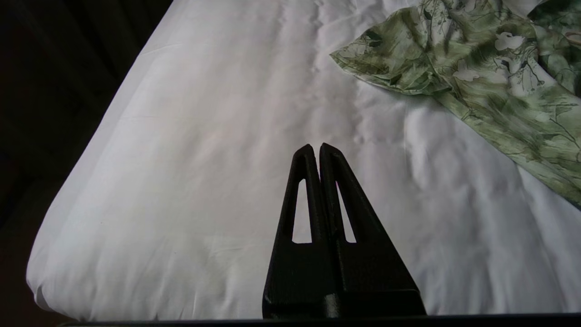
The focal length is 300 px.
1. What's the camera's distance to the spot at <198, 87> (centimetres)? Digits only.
40.9
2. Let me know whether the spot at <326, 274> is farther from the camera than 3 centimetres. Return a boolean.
true
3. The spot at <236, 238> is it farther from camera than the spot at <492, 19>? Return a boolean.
false
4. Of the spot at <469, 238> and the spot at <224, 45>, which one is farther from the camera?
spot at <224, 45>
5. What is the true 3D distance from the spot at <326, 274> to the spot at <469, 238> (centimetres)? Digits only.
28.8
